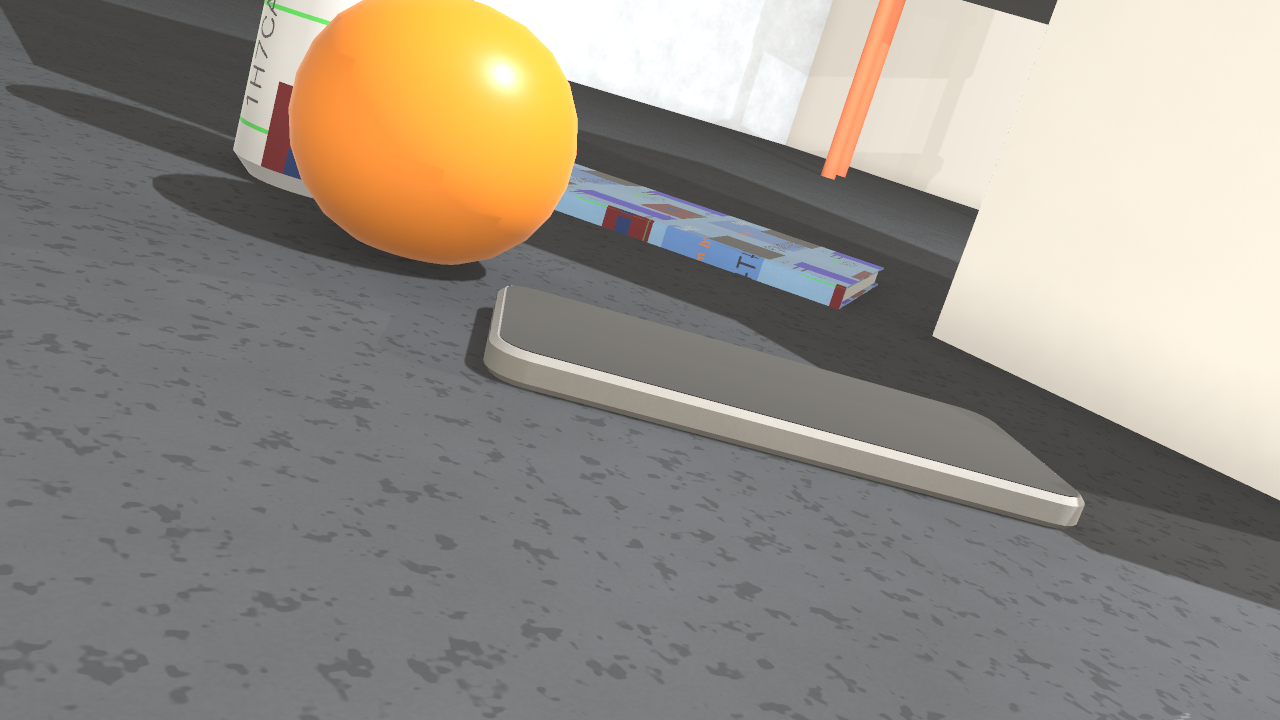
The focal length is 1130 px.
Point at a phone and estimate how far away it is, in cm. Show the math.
Pixel: (769, 405)
Endpoints: (490, 328), (1072, 487)
Size in pixels = sqrt((1072 - 490)^2 + (487 - 328)^2) = 603 px
Physical size ≈ 14.4 cm
Distance = focal length * physical size / size in pixels = 1130 * 14.4 / 603 = 27.0 cm
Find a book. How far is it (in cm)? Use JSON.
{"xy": [717, 238], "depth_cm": 53.1}
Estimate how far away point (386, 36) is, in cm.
29.5
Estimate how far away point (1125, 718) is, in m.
0.17
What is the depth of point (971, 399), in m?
0.39
